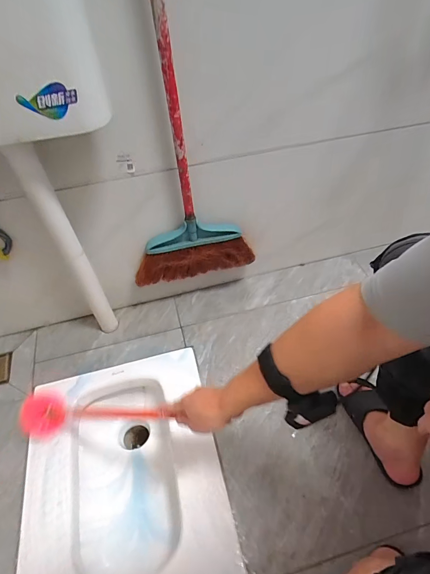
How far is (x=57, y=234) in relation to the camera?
729mm

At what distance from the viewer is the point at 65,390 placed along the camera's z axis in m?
0.831

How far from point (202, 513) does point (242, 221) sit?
703 millimetres

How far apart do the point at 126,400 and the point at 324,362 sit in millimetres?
677

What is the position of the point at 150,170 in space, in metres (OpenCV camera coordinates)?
(-0.136, -0.244, 0.735)

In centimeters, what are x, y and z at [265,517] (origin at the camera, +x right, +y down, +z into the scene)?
(9.6, 43.9, 60.2)

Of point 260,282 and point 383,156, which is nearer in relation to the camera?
point 383,156

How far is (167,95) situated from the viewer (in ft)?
2.020

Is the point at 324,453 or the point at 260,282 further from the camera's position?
the point at 260,282

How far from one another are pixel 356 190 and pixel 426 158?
178 millimetres

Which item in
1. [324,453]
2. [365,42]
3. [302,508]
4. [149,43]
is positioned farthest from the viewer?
[365,42]

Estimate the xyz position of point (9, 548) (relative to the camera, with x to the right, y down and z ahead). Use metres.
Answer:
(-0.399, 0.507, 0.623)

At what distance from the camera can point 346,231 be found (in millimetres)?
1010

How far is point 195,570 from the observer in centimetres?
56.3

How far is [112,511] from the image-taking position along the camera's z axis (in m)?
0.727

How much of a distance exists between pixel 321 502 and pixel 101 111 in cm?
81.1

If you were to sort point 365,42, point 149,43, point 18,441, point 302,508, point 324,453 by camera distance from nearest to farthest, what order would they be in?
point 149,43
point 302,508
point 324,453
point 18,441
point 365,42

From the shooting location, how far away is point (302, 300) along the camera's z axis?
990mm

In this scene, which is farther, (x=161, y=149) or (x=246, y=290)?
(x=246, y=290)

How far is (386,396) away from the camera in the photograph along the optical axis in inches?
20.97

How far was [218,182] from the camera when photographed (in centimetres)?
82.1

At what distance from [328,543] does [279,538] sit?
9.1cm

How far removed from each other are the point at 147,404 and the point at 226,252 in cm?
46.6
